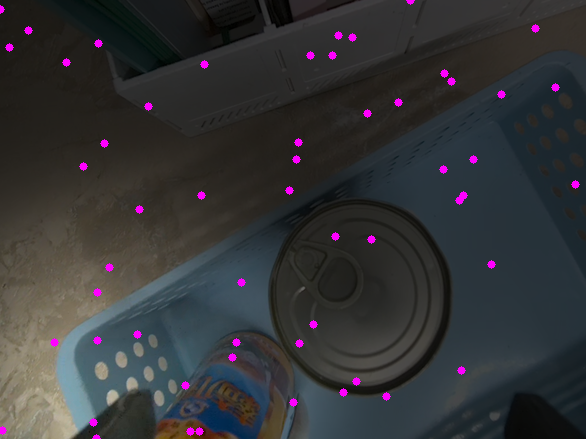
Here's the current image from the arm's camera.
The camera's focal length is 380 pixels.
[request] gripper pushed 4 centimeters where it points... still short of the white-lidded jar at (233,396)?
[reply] Yes
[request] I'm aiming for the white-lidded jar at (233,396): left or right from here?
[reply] Left
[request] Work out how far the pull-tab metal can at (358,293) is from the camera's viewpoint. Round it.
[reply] 15 centimeters
